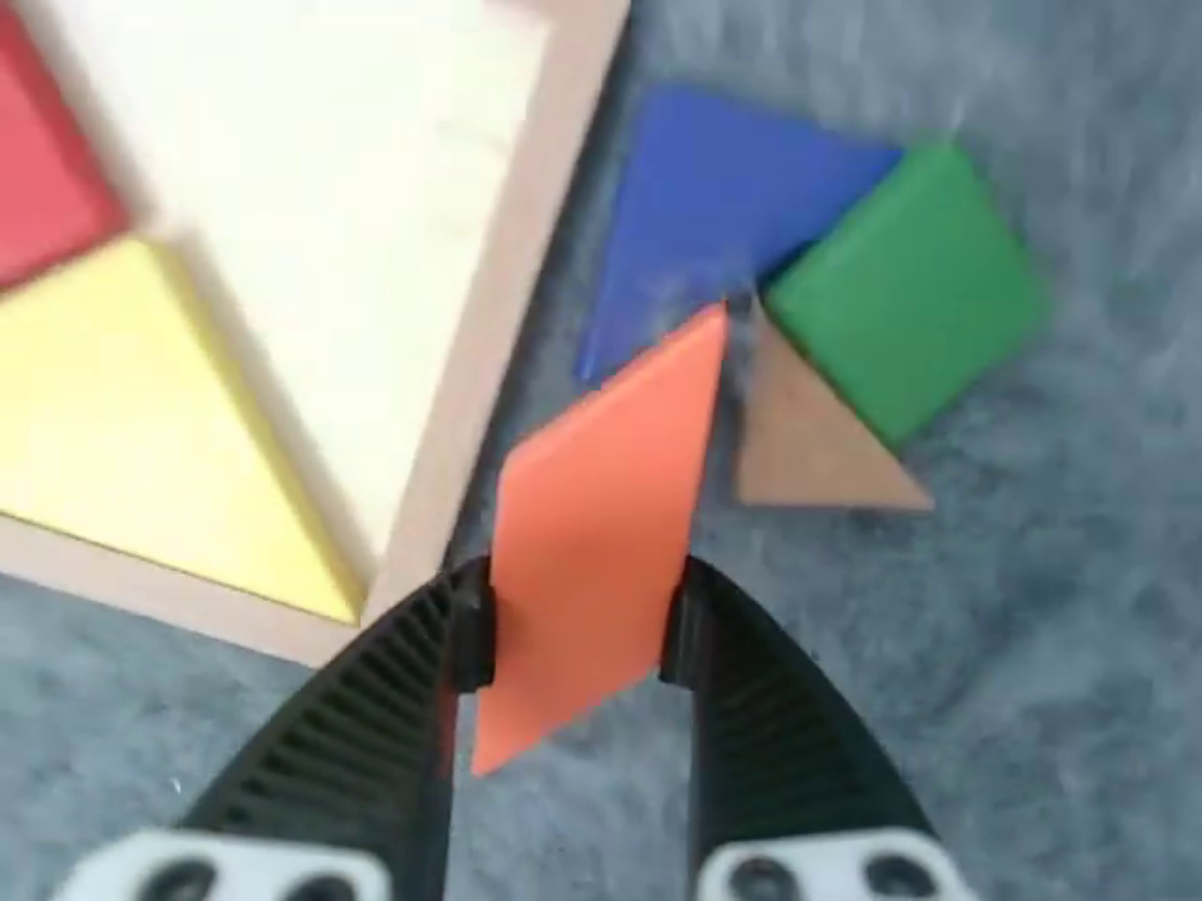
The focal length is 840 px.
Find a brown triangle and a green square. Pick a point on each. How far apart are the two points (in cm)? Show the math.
Brown triangle: pixel (817, 440), depth ≈ 14.3 cm
Green square: pixel (900, 282), depth ≈ 13.5 cm
Offset across the image ≈ 2.7 cm
Depth offset = 14.3 - 13.5 = 0.8 cm
Distance = √(offset across the image² + depth offset²) = √(2.7² + 0.8²) = 2.8 cm
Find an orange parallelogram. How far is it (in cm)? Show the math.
Pixel: (596, 509)
Edge pixels: (494, 522), (686, 556)
Apparent size = √((686 - 494)² + (556 - 522)²) = 195 px
Actual size ≈ 2.8 cm
Distance = focal length × actual size / apparent size = 840 × 2.8 / 195 = 12.1 cm
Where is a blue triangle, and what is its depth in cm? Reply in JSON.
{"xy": [722, 205], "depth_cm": 13.4}
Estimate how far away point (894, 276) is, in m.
0.13
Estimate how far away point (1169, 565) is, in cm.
15.8
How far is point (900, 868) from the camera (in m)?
0.07
